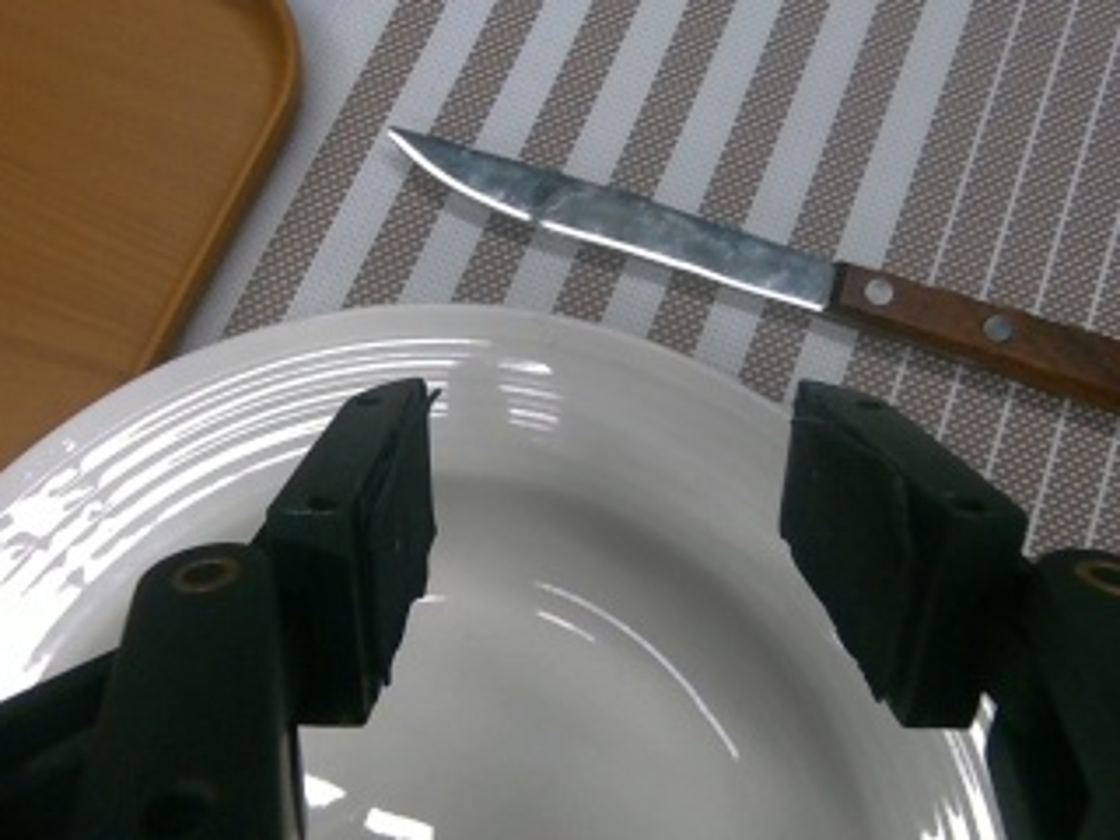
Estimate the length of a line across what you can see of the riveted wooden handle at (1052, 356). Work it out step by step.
Real span: about 1.4 cm
Endpoints: (1043, 387), (1061, 327)
Apparent span = sqrt((1061 - 1043)^2 + (387 - 327)^2) = 63 px
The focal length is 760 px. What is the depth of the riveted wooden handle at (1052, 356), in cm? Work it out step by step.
Distance = focal length * real span / apparent span = 760 * 1.4 / 63 = 16.9 cm
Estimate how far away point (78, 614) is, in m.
0.13
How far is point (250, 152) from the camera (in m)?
0.18
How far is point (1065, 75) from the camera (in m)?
0.19
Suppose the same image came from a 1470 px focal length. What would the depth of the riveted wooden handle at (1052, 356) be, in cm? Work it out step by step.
Distance = focal length * real span / apparent span = 1470 * 1.4 / 63 = 32.7 cm
